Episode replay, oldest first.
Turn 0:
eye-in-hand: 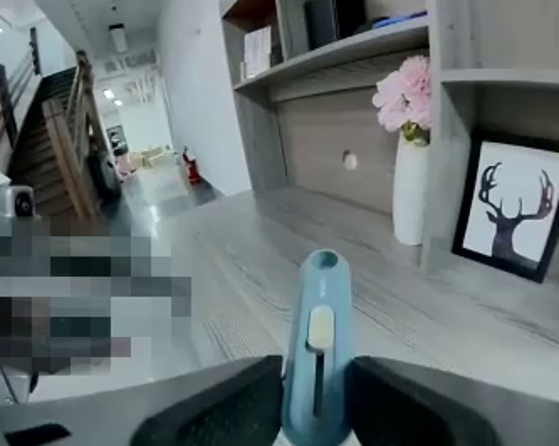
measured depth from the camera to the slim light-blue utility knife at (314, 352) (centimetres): 10.8
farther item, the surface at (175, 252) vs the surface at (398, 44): surface at (175, 252)
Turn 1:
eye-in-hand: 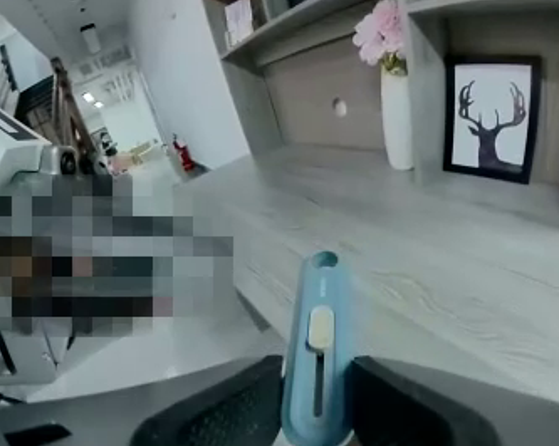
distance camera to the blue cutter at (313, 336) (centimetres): 11.2
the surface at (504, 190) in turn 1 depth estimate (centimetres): 30.2
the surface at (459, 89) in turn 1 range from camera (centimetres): 32.9
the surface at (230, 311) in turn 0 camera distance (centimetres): 35.4
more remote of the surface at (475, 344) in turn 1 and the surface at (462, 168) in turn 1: surface at (462, 168) in turn 1
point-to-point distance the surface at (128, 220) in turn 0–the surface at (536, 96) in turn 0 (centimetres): 280.3
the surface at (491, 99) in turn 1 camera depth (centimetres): 29.5
